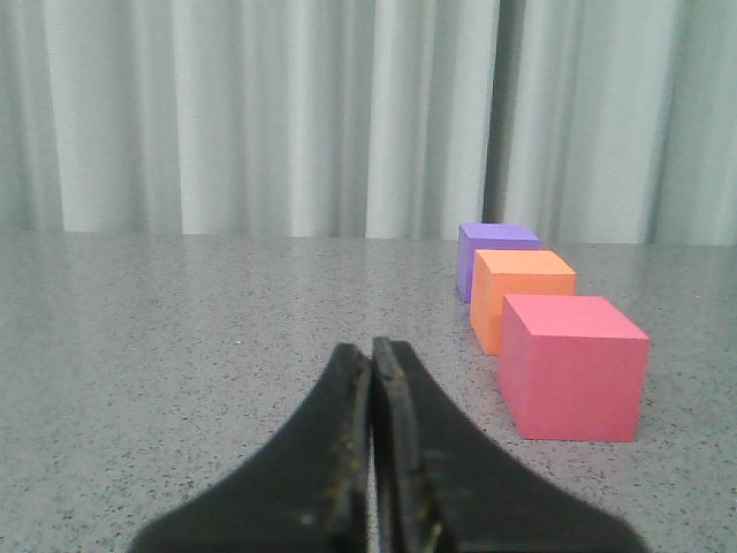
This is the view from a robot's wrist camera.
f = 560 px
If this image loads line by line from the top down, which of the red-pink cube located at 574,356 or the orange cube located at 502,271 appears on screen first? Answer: The orange cube.
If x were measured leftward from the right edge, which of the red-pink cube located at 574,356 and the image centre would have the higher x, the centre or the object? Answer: The centre.
